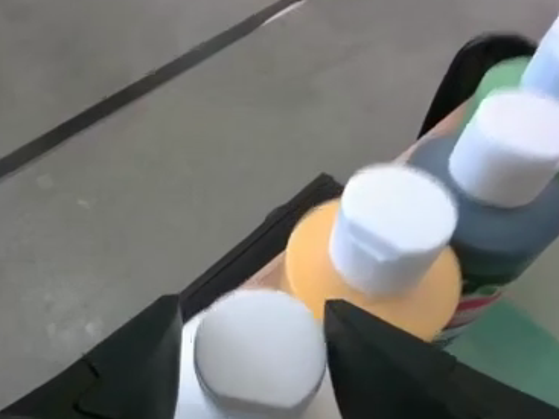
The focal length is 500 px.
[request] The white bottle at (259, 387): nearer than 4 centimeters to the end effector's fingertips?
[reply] yes
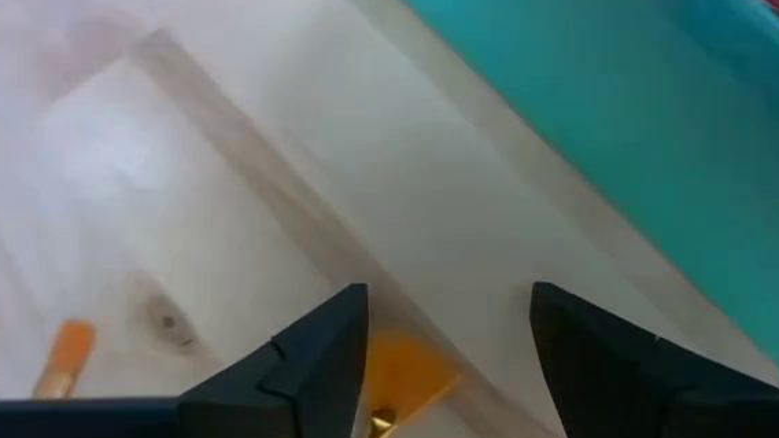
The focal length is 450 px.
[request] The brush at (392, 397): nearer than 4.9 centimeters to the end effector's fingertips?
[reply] yes
